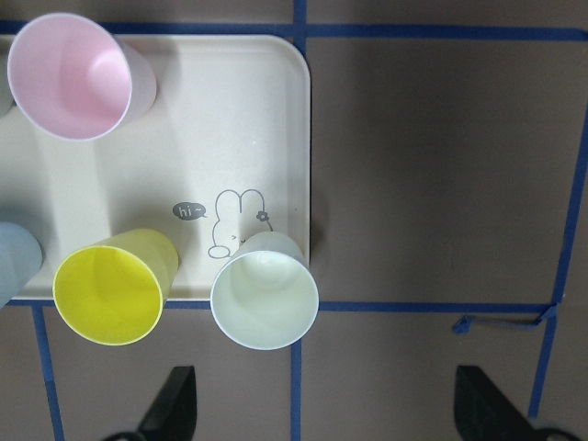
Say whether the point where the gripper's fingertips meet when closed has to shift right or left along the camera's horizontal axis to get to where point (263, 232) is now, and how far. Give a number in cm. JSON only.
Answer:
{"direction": "left", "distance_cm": 4.1}

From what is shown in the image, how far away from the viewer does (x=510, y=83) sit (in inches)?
13.38

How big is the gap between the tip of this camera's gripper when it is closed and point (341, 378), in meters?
0.272

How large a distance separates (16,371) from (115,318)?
0.168m

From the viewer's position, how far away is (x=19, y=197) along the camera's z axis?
1.184 feet

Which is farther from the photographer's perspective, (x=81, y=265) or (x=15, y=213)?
(x=15, y=213)

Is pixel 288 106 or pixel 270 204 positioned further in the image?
pixel 270 204

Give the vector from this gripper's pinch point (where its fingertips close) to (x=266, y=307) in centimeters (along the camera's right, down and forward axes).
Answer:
(-3.7, 1.3, 19.4)

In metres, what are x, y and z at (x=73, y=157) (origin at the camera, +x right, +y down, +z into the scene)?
(-0.185, -0.054, 0.353)

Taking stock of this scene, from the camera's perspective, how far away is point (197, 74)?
13.20 inches

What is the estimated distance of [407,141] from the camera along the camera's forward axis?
352 millimetres

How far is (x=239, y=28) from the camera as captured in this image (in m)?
0.329

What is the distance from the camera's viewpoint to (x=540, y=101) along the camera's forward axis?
0.344 meters

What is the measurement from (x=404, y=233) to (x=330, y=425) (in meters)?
0.211

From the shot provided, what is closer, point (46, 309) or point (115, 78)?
point (115, 78)

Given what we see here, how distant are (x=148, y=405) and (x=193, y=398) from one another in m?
0.324

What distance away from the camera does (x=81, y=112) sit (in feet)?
1.013

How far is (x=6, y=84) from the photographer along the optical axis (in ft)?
1.060

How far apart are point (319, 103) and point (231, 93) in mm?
71

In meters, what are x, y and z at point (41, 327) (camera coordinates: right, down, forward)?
(-0.238, 0.098, 0.397)

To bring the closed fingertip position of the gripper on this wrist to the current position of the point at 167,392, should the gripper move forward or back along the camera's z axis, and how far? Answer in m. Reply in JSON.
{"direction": "back", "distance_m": 0.036}

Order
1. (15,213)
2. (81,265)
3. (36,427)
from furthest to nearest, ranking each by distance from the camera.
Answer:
(36,427) → (15,213) → (81,265)

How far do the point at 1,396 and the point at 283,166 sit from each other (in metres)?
0.360

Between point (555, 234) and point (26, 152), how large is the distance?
457mm

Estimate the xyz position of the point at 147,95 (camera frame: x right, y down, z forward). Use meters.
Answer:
(-0.107, -0.091, 0.305)

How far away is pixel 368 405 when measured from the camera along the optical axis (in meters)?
0.421

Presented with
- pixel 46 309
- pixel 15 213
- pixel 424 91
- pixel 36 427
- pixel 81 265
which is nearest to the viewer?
pixel 81 265
